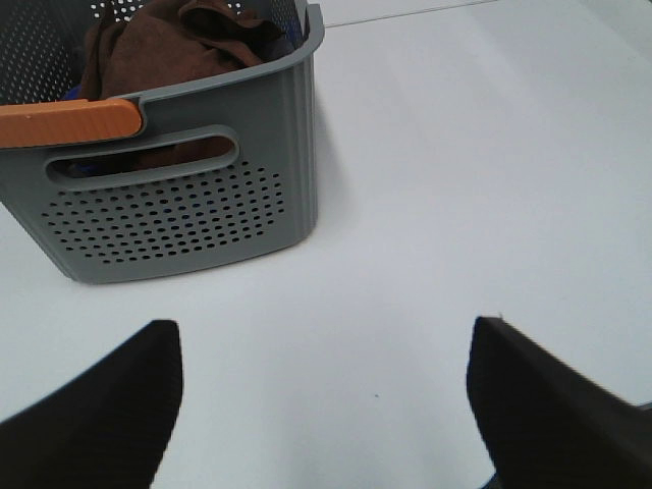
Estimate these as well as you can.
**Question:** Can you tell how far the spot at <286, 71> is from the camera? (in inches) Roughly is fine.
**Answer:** 12 inches

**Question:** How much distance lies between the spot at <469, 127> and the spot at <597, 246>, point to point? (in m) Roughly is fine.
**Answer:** 0.18 meters

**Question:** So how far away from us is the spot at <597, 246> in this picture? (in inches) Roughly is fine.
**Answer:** 17 inches

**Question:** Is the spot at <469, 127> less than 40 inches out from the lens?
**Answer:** Yes

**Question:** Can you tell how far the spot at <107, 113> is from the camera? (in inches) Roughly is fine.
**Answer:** 11 inches

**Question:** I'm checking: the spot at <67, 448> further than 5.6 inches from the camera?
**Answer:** No

